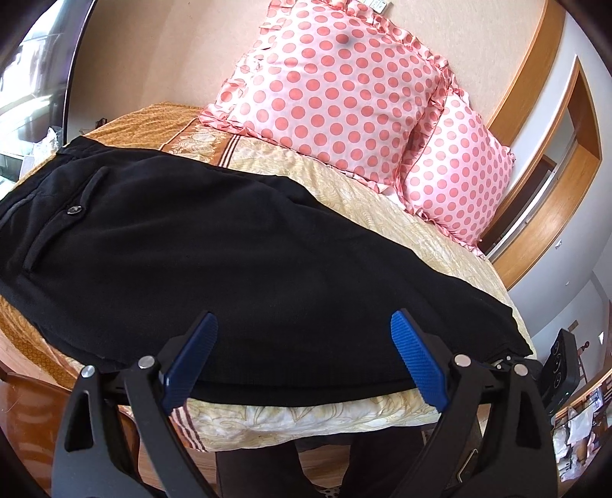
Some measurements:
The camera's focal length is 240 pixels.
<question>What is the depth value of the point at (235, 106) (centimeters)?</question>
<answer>43.6</answer>
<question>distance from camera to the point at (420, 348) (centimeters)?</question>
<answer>8.1</answer>
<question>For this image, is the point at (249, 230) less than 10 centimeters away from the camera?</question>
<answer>no</answer>
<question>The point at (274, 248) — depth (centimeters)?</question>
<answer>21.7</answer>
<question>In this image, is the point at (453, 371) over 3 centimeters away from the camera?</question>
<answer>yes</answer>
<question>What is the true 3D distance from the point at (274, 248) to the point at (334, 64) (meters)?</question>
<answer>0.444</answer>
